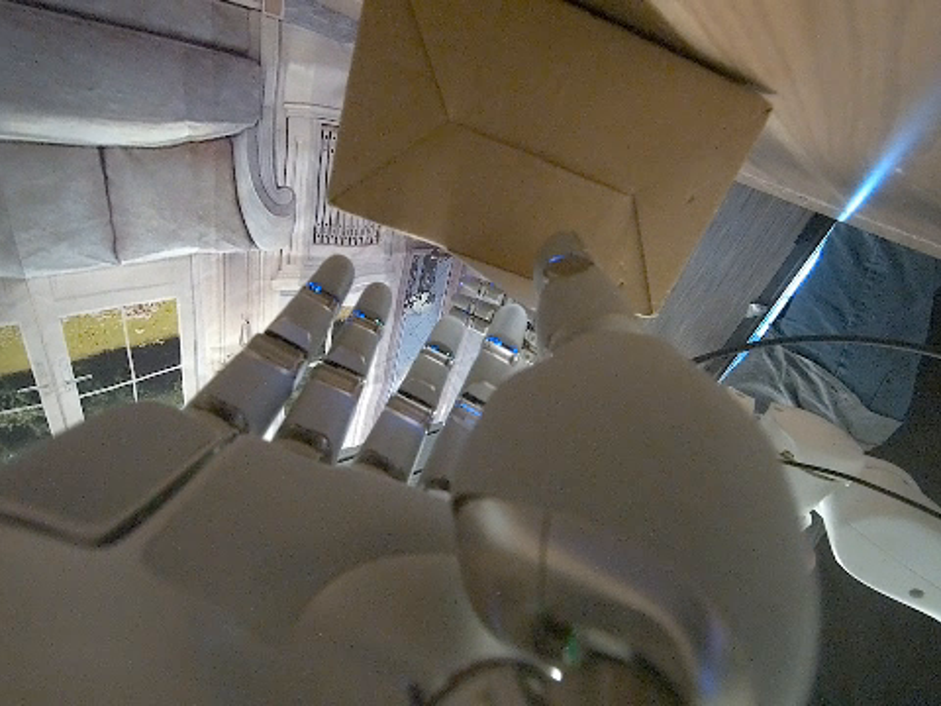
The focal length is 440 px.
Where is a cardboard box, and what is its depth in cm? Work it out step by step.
Position in the image: (532, 128)
Edge pixels: (353, 65), (714, 211)
Size in the image = sqrt((714 - 353)^2 + (211 - 65)^2) = 389 px
Actual size ≈ 14.4 cm
Distance from the camera = focal length * actual size / size in the image = 440 * 14.4 / 389 = 16.3 cm
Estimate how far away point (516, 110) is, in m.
0.15
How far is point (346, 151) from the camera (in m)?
0.16
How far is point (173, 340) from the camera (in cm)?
72.5
